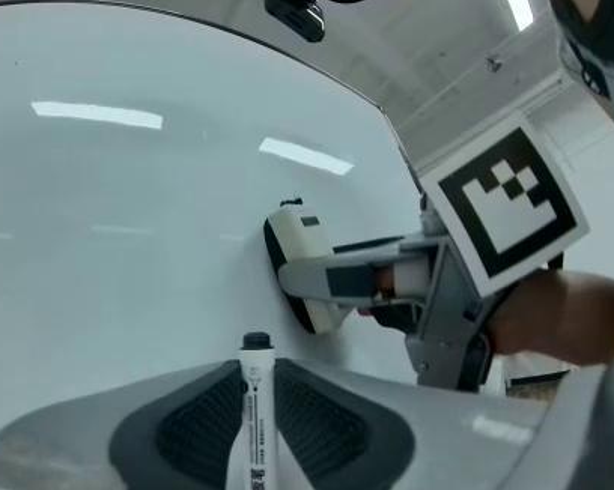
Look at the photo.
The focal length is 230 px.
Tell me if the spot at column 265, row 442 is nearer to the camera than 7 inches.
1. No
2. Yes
2.

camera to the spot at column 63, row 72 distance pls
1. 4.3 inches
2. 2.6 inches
1.

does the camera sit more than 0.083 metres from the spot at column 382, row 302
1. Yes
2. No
1.

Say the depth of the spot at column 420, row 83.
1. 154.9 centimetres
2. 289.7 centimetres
1.

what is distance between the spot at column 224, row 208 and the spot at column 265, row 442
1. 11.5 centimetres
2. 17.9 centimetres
2.

